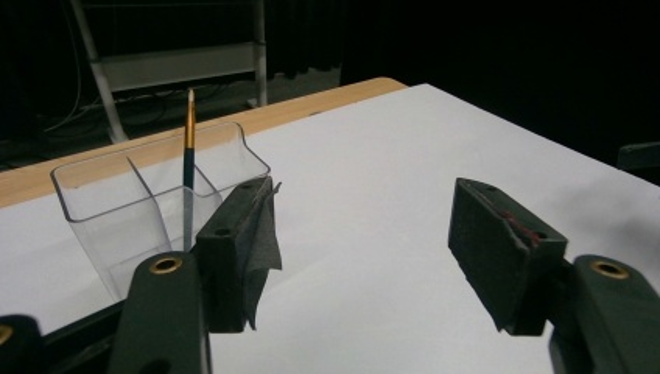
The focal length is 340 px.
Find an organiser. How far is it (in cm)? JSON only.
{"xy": [131, 211], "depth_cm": 19.9}
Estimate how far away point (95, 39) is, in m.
1.588
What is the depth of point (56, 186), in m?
0.202
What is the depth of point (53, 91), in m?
1.664
